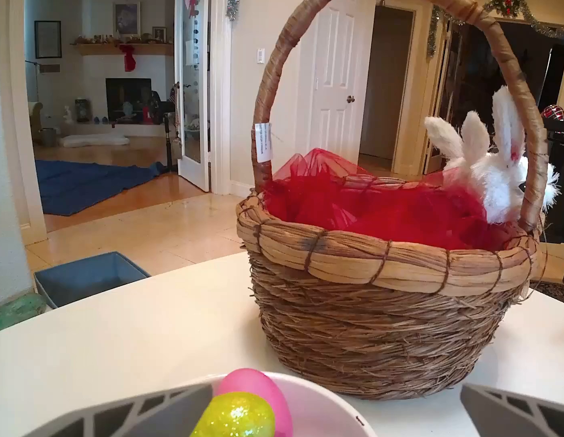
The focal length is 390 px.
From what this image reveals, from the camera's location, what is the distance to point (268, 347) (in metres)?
0.326

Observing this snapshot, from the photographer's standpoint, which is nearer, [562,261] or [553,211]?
[553,211]

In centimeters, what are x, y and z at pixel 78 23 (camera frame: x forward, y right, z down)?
(486.7, -252.1, -243.2)

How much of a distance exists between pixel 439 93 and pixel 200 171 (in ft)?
9.051

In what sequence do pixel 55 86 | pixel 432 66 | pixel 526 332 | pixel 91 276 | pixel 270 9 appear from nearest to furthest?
pixel 526 332
pixel 91 276
pixel 270 9
pixel 432 66
pixel 55 86

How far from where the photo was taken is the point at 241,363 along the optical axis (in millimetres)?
305

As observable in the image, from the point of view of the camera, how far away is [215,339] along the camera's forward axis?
1.102ft

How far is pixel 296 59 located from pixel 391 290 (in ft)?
10.070

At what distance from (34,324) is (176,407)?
12.97 inches

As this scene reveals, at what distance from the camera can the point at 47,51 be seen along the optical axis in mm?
4738

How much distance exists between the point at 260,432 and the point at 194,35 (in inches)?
156.69

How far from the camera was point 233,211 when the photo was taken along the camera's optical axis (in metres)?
3.226

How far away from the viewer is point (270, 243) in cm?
24.8

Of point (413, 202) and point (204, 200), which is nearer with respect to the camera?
point (413, 202)

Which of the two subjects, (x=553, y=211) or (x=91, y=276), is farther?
(x=91, y=276)

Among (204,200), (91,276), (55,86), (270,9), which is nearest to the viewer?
(91,276)

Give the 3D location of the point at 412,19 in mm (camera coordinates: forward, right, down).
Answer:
(4271, 1394, -2232)

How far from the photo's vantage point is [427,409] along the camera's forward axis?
259 mm

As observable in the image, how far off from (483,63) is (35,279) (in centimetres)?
472.6

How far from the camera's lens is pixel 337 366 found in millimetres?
259

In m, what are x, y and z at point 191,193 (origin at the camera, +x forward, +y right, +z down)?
(3.642, -0.817, -0.232)

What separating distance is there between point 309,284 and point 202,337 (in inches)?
5.70

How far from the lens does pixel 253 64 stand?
3254 millimetres
